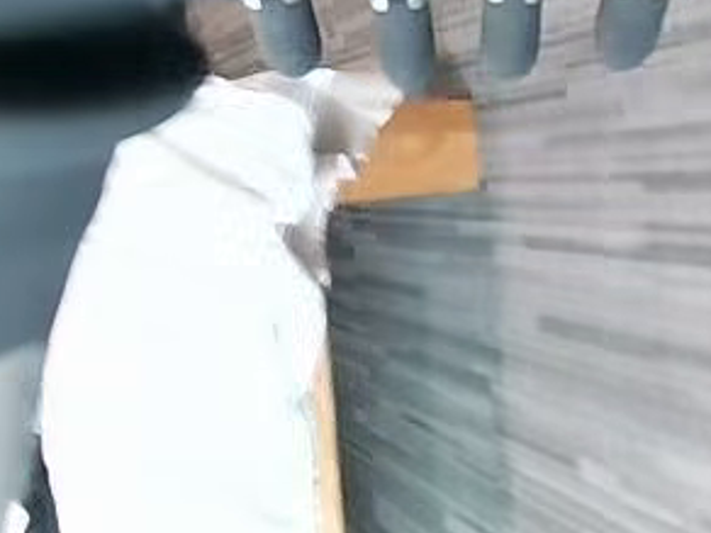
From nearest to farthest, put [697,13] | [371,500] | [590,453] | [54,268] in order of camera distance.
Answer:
[54,268] → [697,13] → [590,453] → [371,500]

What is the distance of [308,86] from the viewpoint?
82.5 centimetres

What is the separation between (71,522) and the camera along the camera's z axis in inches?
33.29

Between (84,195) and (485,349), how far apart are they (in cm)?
94.9

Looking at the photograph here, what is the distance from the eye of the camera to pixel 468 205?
3.258 ft

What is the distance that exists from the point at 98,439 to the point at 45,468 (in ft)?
0.329

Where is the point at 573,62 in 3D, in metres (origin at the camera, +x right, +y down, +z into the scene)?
(0.237, -0.222, 0.802)

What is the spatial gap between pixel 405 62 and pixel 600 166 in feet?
2.264

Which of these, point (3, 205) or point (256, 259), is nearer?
point (3, 205)

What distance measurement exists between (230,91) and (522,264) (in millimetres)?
404

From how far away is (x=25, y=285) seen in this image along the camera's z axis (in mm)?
99

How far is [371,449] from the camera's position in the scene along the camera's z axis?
1.306 m

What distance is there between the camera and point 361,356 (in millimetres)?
1283

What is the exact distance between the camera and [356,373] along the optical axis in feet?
4.293

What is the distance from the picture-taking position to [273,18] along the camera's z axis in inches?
5.67

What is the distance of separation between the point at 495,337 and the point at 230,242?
37.5 centimetres

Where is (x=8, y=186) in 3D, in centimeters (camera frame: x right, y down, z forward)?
(-3.8, -0.9, 8.7)

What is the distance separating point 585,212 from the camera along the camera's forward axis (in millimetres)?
828

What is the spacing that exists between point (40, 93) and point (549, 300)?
87.1cm

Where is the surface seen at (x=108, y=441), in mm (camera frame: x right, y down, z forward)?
(-252, 177, 840)

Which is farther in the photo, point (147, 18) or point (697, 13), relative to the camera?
point (697, 13)

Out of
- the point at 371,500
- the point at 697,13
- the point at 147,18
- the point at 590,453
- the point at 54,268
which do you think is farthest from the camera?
the point at 371,500
